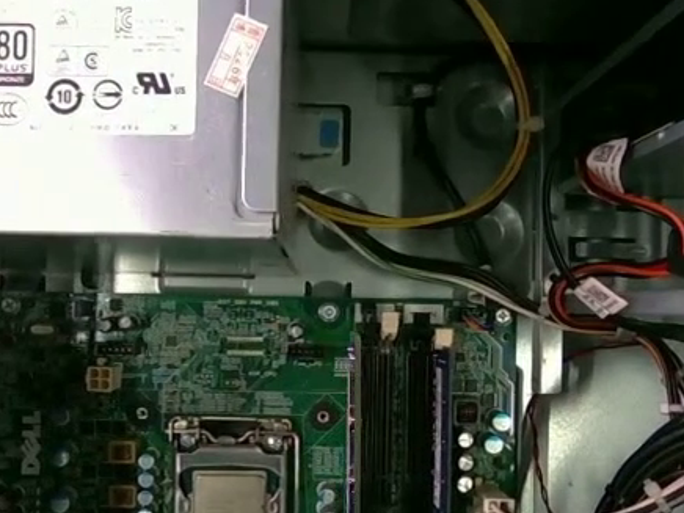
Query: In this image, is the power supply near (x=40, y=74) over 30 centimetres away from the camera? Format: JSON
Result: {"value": false}
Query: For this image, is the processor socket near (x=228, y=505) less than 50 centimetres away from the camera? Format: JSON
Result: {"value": true}
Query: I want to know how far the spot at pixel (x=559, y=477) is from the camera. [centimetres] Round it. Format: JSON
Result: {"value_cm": 27}
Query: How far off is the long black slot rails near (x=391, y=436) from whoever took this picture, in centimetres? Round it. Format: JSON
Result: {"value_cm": 25}
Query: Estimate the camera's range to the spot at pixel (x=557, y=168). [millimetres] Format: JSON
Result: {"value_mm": 267}
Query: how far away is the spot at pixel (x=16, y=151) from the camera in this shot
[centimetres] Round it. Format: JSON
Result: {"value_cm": 12}
